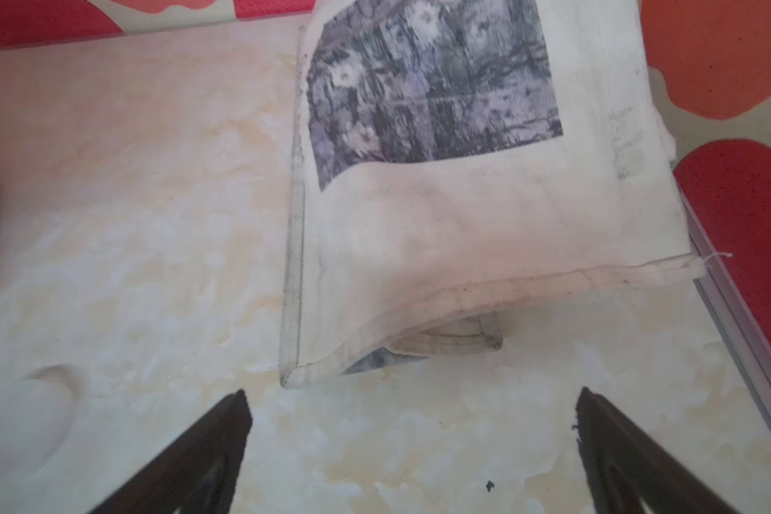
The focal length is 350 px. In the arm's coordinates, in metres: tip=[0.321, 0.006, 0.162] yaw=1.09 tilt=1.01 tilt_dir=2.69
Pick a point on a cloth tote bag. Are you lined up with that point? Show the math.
Cloth tote bag: pixel (448, 220)
Spot straight below the gripper: (421, 432)
Offset right in the picture ≈ 0.018 m
Offset up in the picture ≈ 0.094 m
Picture right, in the arm's axes = (cos(yaw), sin(yaw)) = (cos(1.09), sin(1.09)) = (0.462, 0.887)
Picture up, in the arm's axes = (-sin(yaw), cos(yaw)) = (-0.887, 0.462)
Move = offset right × picture right + offset up × picture up = 0.018 × (0.462, 0.887) + 0.094 × (-0.887, 0.462) = (-0.075, 0.059) m
New position = tip + move = (0.321, 0.006) + (-0.075, 0.059) = (0.246, 0.065) m
Distance to move = √((-0.075)² + 0.059²) = 0.095 m
Lined up (within 0.02 m)? 0.095 ≥ 0.02, so no
